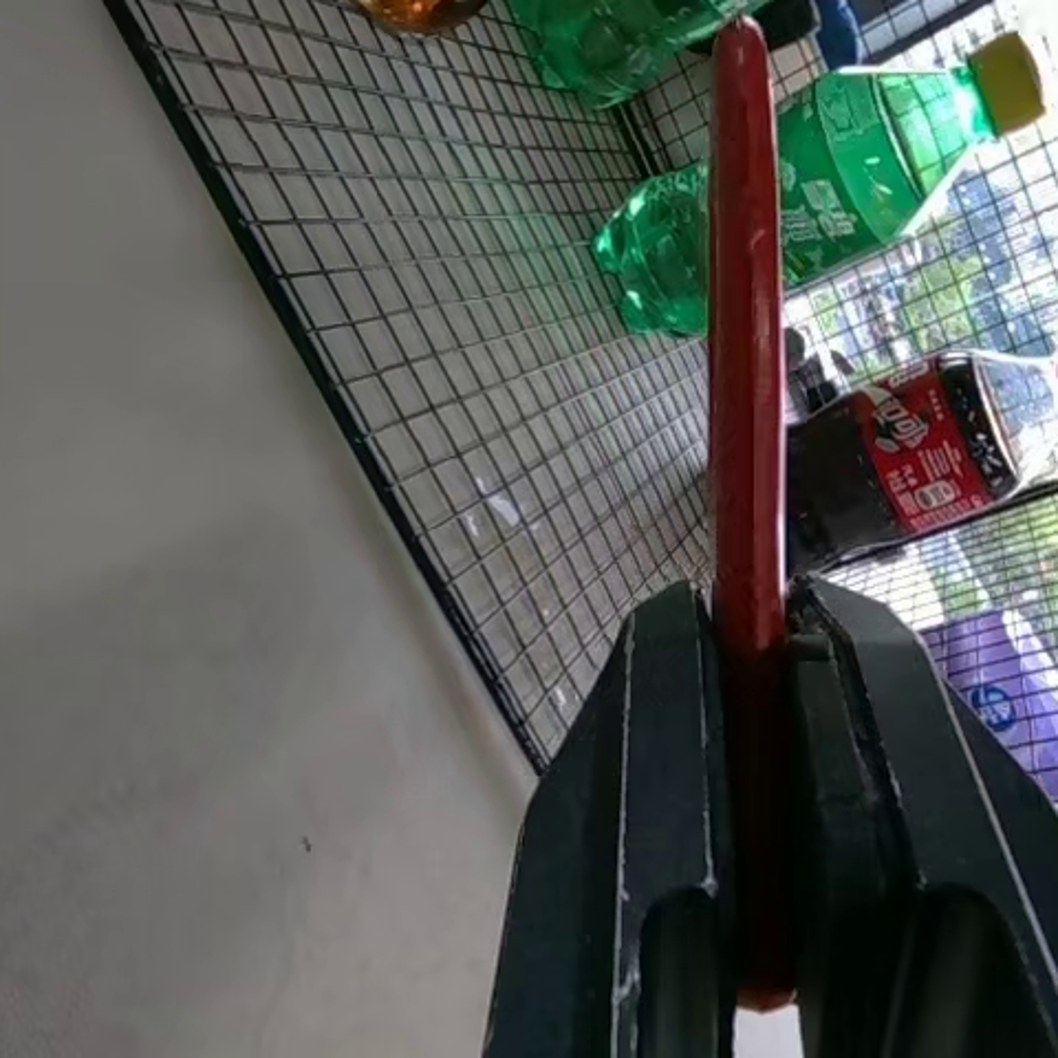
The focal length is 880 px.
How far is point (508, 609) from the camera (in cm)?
20.5
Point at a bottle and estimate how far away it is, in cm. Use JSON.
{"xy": [926, 446], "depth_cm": 31.0}
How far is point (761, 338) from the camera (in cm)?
7.9
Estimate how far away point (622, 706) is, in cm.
7.1
